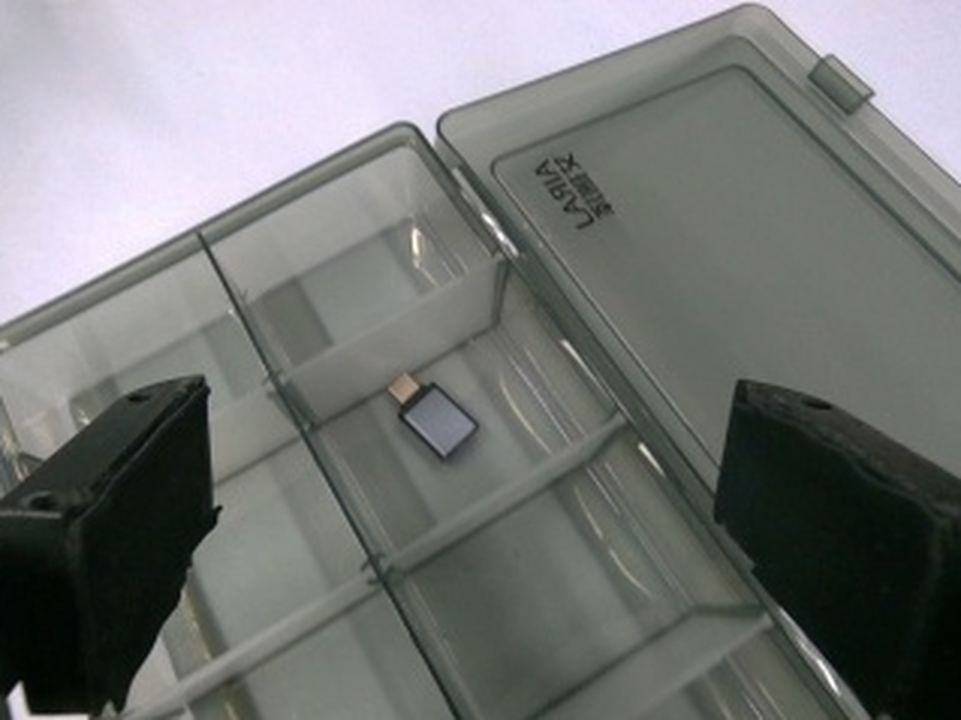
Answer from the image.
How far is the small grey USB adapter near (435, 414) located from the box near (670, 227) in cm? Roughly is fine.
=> 9 cm
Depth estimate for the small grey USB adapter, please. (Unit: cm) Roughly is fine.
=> 18 cm
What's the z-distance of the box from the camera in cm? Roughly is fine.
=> 20 cm
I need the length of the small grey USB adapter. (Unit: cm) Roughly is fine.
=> 3 cm
